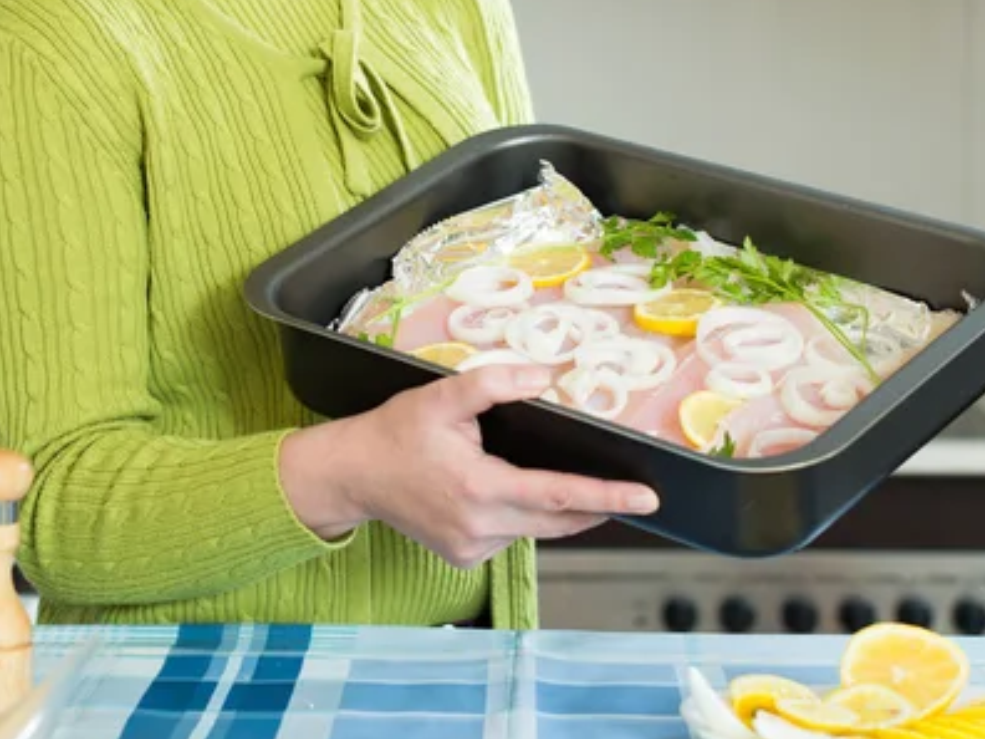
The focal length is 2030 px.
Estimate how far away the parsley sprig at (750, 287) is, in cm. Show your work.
Edge pixels: (603, 225), (867, 331)
Real size: about 17.3 cm
Size in pixels = sqrt((867 - 603)^2 + (331 - 225)^2) = 284 px
Depth = focal length * real size / size in pixels = 2030 * 17.3 / 284 = 123.7 cm
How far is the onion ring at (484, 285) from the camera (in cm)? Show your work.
Edge pixels: (445, 291), (534, 291)
Real size: about 5.4 cm
Size in pixels = 534 - 445 = 89 px
Depth = focal length * real size / size in pixels = 2030 * 5.4 / 89 = 123.2 cm
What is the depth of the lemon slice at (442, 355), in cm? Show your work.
Edge pixels: (413, 350), (467, 363)
Real size: about 3.2 cm
Size in pixels = sqrt((467 - 413)^2 + (363 - 350)^2) = 56 px
Depth = focal length * real size / size in pixels = 2030 * 3.2 / 56 = 116.0 cm
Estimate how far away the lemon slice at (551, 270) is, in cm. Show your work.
Edge pixels: (511, 268), (593, 256)
Real size: about 5.2 cm
Size in pixels = sqrt((593 - 511)^2 + (268 - 256)^2) = 83 px
Depth = focal length * real size / size in pixels = 2030 * 5.2 / 83 = 127.2 cm
